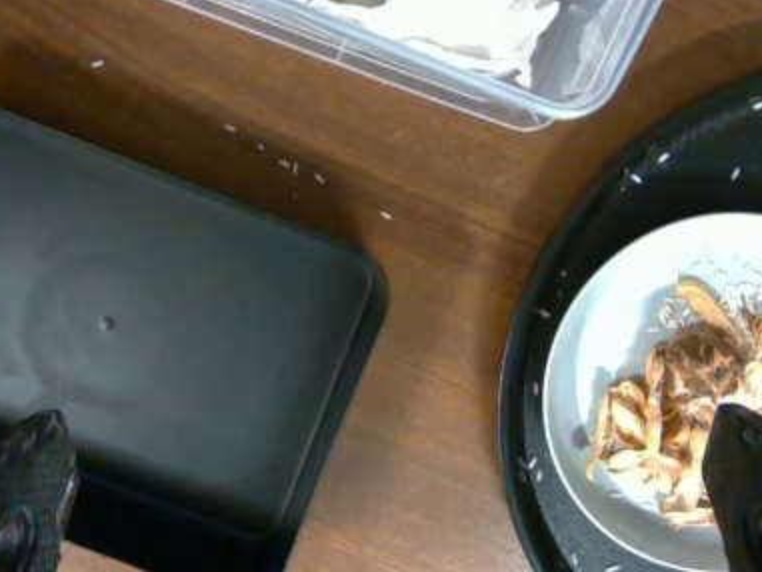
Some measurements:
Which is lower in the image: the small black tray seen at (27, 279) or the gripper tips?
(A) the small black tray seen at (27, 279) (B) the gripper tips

B

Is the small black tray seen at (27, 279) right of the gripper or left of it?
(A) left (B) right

A

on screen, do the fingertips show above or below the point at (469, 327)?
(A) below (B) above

A

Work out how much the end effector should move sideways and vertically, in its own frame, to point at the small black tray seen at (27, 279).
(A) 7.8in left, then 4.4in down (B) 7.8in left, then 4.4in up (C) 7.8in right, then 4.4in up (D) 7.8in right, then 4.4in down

A

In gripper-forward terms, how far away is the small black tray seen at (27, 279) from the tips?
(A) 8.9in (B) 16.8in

A

